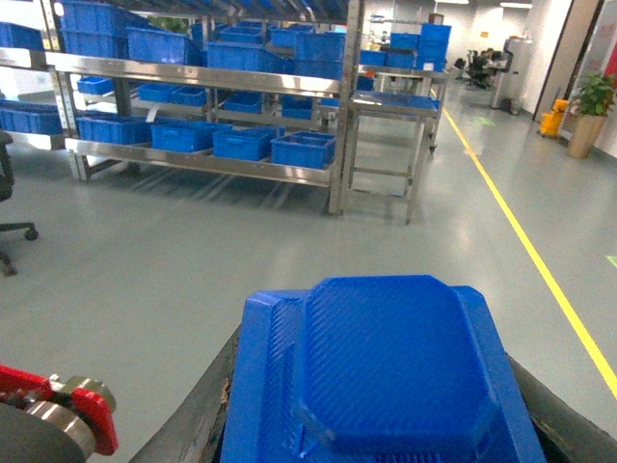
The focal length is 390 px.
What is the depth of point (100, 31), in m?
2.309
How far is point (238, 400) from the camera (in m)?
0.065
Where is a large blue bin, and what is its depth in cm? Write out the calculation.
Pixel: (361, 368)
Edge pixels: (235, 369), (510, 369)
Apparent size = 510 - 235 = 275 px
Actual size: about 4.9 cm
Depth = focal length * actual size / apparent size = 390 * 4.9 / 275 = 6.9 cm
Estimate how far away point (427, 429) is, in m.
0.059
